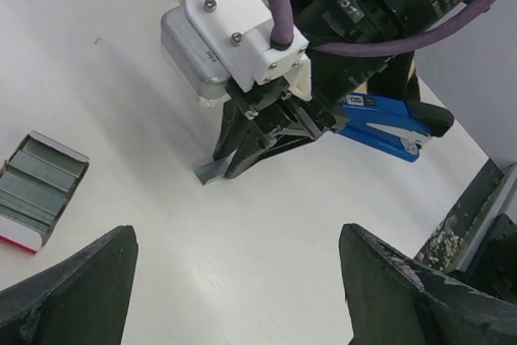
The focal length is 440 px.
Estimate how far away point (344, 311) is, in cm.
34.2
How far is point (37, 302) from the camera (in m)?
0.08
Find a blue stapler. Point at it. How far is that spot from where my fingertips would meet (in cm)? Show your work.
Where the fingertips would meet: pixel (237, 233), depth ≈ 14.9 cm
Blue stapler: pixel (393, 125), depth ≈ 47.9 cm
Forward = object depth − fingertip depth = 47.9 − 14.9 = 33.0 cm
Right of the fingertips ≈ 16.6 cm
Down from the fingertips ≈ -7.6 cm
Straight-line distance = √(forward² + right² + down²) = √(33.0² + 16.6² + (-7.6)²) = 37.7 cm
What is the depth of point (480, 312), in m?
0.07
